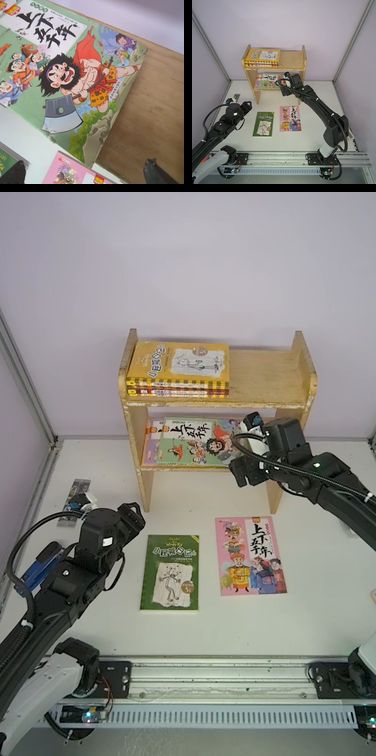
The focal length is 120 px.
The side offset from the fingertips to the green cartoon book near (43,74) works out to 54 mm to the left.
Counting only the direction the gripper points, the green cartoon book near (43,74) is ahead of the jaw tips by 97 mm.
